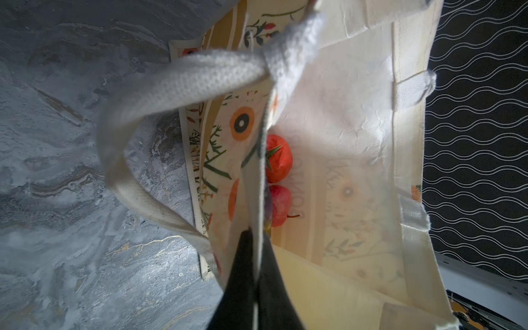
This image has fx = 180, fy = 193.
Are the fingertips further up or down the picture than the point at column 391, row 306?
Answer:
up
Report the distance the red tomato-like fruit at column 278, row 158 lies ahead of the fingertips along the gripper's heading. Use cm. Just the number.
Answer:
18.4
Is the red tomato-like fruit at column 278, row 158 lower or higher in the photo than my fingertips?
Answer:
higher
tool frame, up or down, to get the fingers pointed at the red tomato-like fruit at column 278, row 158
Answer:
down
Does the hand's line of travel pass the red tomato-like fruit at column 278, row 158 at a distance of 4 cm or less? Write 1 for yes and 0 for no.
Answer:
0
